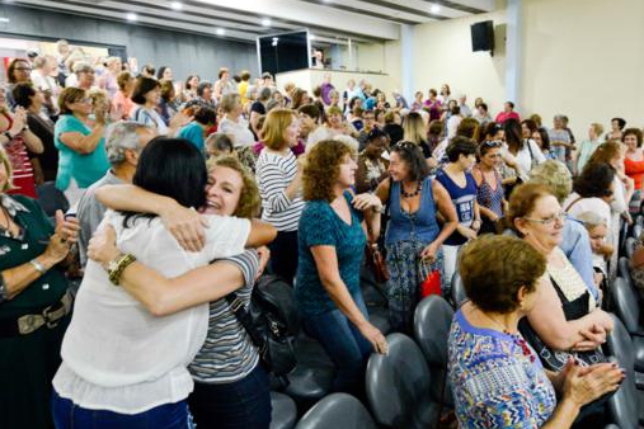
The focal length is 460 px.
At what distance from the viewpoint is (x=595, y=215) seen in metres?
2.53

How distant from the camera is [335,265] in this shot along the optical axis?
77.7 inches

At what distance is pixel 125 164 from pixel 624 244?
4225 millimetres

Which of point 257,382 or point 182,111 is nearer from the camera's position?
point 257,382

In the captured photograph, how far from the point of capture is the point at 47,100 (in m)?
6.18

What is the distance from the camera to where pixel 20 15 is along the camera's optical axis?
10512mm

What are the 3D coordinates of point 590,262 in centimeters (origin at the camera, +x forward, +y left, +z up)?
(195, -121, -22)

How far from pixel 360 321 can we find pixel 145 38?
13191mm

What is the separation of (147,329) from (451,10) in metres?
11.5

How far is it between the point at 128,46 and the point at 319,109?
9.82m

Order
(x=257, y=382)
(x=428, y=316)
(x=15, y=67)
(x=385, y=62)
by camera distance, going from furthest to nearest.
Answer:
(x=385, y=62), (x=15, y=67), (x=428, y=316), (x=257, y=382)

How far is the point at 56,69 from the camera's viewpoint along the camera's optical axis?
7166 mm

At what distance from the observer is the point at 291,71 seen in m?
12.0

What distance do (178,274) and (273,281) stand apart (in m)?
1.38

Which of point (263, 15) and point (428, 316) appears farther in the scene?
point (263, 15)

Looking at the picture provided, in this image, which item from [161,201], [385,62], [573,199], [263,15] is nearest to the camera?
[161,201]

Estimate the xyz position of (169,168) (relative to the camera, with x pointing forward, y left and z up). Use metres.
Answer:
(1.15, 0.36, 0.11)

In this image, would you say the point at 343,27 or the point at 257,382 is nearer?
the point at 257,382

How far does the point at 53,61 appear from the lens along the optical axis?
682 cm

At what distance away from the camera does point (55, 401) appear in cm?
125

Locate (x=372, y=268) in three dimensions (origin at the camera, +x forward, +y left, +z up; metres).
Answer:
(3.20, -0.37, -0.38)

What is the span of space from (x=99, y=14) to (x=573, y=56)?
10629mm

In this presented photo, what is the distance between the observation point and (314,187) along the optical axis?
6.68 feet
